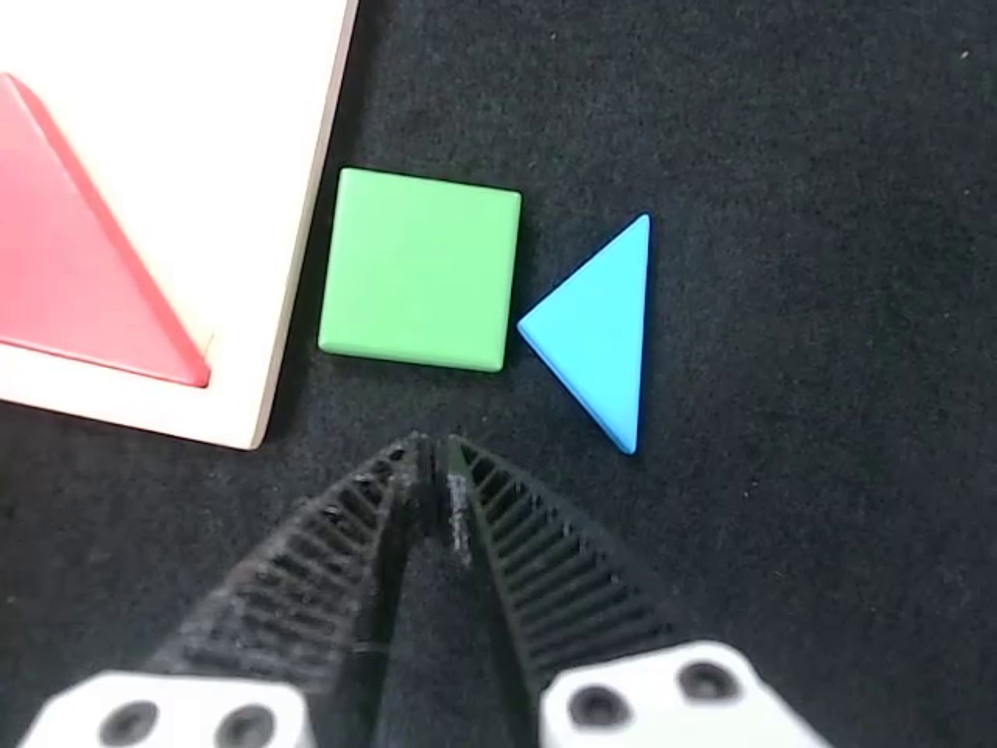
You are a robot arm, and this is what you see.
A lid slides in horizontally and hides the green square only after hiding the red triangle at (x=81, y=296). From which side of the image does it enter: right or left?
left
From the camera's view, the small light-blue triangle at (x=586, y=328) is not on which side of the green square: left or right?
left
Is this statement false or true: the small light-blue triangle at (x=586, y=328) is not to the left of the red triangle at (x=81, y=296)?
true
